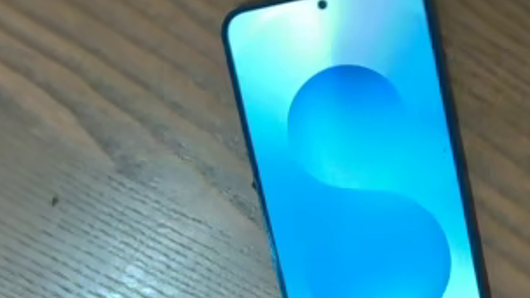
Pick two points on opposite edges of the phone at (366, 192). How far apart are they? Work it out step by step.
Real size ~ 7.5 cm
Edge pixels: (263, 213), (463, 173)
Apparent size = sqrt((463 - 263)**2 + (213 - 173)**2) = 204 px
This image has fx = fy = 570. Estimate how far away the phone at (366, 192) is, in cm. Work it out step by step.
Depth = focal length * real size / apparent size = 570 * 7.5 / 204 = 21.0 cm
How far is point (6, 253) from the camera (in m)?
0.217
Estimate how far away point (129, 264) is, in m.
0.219
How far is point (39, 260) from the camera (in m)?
0.218
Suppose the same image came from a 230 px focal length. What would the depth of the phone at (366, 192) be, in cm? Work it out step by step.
Depth = focal length * real size / apparent size = 230 * 7.5 / 204 = 8.5 cm
